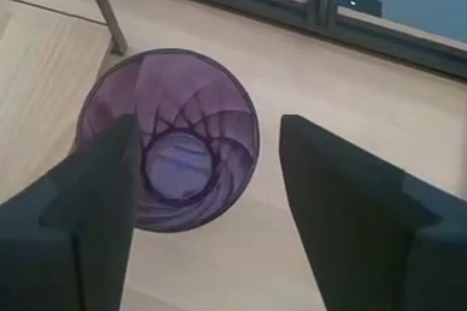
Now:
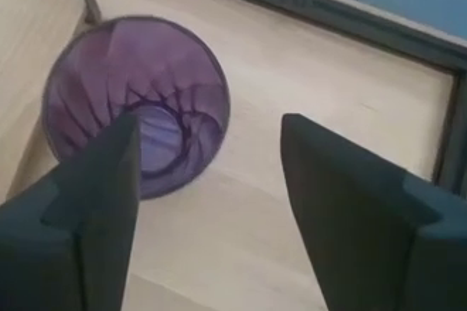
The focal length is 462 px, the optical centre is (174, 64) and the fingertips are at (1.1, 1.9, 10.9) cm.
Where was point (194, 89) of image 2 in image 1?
[222, 116]
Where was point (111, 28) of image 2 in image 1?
[138, 64]
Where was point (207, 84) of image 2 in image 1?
[234, 110]
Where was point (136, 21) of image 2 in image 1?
[162, 55]
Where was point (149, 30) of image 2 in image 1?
[175, 62]
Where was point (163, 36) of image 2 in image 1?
[189, 66]
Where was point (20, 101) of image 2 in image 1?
[50, 136]
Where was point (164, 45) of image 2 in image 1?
[190, 75]
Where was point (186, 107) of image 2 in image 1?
[214, 134]
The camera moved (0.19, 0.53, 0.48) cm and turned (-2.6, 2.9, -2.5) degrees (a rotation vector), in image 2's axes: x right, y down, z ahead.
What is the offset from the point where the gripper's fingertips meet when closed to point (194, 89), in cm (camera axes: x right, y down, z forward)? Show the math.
In image 1: (222, 116)
Lens distortion: small
With the camera's turn undone = (222, 116) rotated by (2.6, -2.9, 2.5) degrees = (196, 96)
Parallax in y = 96 - 89 = 7 px, too small to triangulate
Estimated depth: about 23.5 cm
Right of the camera = (x - centre x) * depth / focal length = (194 - 174) * 23.5 / 462 = 1.0 cm
Down from the camera = (y - centre y) * depth / focal length = (89 - 64) * 23.5 / 462 = 1.3 cm
From the fingertips = (right, down, depth) - fingertips = (1.0, 1.3, 23.5) - (1.1, 1.9, 10.9) = (-0.1, -0.6, 12.6) cm
Is that point where the fingertips would close? no
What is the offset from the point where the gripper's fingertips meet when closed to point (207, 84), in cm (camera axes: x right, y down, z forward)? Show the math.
In image 1: (234, 110)
Lens distortion: small
With the camera's turn undone = (234, 110) rotated by (2.6, -2.9, 2.5) degrees = (209, 91)
Parallax in y = 91 - 84 = 7 px, too small to triangulate
Estimated depth: about 23.4 cm
Right of the camera = (x - centre x) * depth / focal length = (207 - 174) * 23.4 / 462 = 1.7 cm
Down from the camera = (y - centre y) * depth / focal length = (84 - 64) * 23.4 / 462 = 1.0 cm
From the fingertips = (right, down, depth) - fingertips = (1.7, 1.0, 23.4) - (1.1, 1.9, 10.9) = (0.6, -0.9, 12.5) cm
Is that point where the fingertips would close? no
